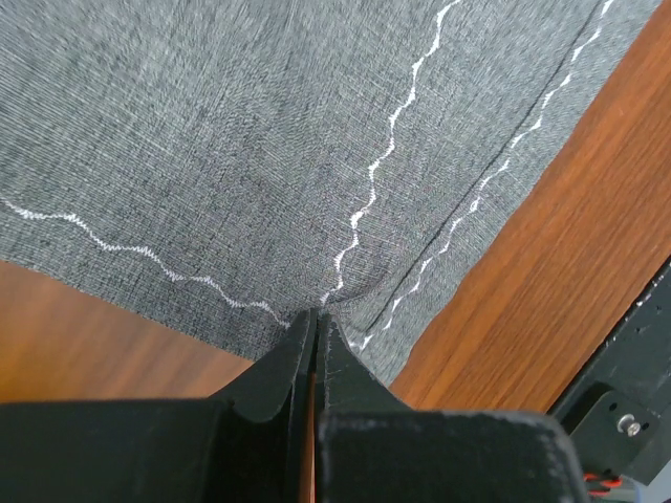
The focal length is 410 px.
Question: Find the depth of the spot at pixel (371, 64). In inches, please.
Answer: It's about 6.2 in away.

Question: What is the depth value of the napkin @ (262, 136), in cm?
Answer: Close to 15.5 cm.

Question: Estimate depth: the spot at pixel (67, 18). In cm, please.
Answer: About 12.5 cm.

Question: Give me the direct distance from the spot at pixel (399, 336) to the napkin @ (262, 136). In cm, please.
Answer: I'd say 11.4 cm.

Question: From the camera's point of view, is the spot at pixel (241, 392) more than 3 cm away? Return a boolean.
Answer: true

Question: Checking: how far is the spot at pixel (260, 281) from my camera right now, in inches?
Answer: About 6.8 in.

